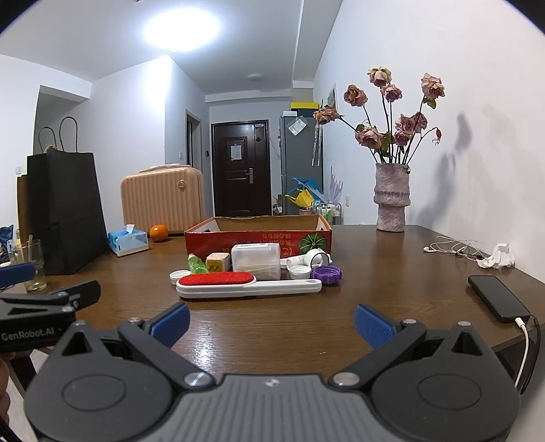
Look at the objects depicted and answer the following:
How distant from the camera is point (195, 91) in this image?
3.73 meters

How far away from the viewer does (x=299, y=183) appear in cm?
297.3

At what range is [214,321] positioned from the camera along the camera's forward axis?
32.7 cm

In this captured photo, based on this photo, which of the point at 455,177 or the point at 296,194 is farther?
the point at 296,194

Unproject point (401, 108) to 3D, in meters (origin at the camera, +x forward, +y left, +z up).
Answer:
(0.983, -0.620, 0.657)

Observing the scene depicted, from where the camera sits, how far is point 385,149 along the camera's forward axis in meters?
0.76

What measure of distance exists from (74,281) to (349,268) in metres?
0.62

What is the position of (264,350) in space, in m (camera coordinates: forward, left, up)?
(0.267, 0.010, -0.119)

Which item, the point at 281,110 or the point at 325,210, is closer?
the point at 325,210

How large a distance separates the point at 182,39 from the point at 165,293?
321.7 centimetres

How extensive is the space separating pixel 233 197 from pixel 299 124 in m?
2.40

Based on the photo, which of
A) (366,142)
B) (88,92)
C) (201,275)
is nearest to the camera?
(201,275)

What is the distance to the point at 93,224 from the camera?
2.038ft

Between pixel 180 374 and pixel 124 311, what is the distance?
0.35 meters

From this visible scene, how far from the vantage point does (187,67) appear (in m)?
2.96

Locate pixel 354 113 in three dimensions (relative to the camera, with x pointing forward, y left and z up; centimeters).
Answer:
(173.8, -64.1, 103.6)

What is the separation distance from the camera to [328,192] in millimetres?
2932

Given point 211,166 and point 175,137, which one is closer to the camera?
point 175,137

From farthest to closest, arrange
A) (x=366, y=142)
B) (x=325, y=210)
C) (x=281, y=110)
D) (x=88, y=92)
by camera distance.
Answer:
(x=281, y=110) > (x=88, y=92) > (x=325, y=210) > (x=366, y=142)

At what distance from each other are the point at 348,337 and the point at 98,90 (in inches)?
162.97

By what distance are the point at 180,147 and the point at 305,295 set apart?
140.68 inches

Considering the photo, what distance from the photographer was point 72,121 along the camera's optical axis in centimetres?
255.6

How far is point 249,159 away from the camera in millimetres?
4963
